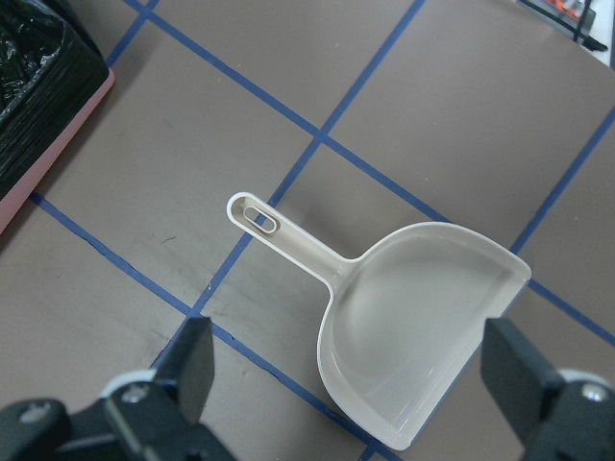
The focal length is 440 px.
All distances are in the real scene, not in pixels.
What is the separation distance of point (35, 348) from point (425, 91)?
0.52 metres

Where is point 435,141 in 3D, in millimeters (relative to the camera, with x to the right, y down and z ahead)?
(139, -98, 497)

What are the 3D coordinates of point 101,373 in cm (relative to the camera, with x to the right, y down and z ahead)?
(-22.9, 15.7, 48.3)

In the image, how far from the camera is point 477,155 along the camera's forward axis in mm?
493

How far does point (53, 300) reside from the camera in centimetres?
49.2

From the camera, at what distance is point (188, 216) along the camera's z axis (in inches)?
19.57

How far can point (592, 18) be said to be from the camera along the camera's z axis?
49.6 cm

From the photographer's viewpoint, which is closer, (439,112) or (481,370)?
(481,370)

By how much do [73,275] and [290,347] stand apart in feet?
0.84

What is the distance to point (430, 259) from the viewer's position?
486 mm

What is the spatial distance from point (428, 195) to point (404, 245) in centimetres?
6.2

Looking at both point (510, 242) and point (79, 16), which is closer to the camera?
point (510, 242)

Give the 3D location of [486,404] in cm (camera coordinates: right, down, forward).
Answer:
(18.4, 18.5, 46.6)

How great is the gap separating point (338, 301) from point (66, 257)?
307 millimetres

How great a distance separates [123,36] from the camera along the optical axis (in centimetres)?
51.9

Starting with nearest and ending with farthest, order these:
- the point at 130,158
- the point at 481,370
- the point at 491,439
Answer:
the point at 481,370, the point at 491,439, the point at 130,158

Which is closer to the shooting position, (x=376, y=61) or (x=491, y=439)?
(x=491, y=439)

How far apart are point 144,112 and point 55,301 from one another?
234 mm

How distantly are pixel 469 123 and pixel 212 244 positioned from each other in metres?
0.32

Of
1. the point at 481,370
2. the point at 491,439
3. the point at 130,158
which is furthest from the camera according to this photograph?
the point at 130,158

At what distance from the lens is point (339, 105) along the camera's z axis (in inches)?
19.81

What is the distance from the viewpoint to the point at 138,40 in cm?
52.0

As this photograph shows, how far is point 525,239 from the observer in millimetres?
482
